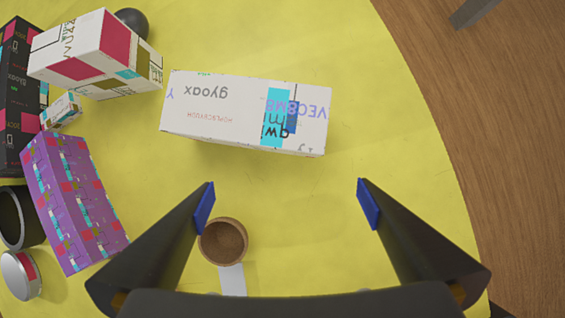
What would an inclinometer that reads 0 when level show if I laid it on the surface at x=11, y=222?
90°

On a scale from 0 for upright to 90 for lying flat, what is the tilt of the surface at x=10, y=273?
90°

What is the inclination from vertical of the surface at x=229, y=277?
90°

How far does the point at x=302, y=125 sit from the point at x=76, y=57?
18.7 cm

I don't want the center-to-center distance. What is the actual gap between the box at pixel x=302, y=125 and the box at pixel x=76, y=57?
4.9 cm

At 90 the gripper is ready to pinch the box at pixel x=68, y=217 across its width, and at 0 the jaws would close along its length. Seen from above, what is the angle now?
60°

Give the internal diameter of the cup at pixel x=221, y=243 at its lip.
4.2 cm

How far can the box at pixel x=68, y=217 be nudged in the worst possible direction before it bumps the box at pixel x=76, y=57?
4.9 cm

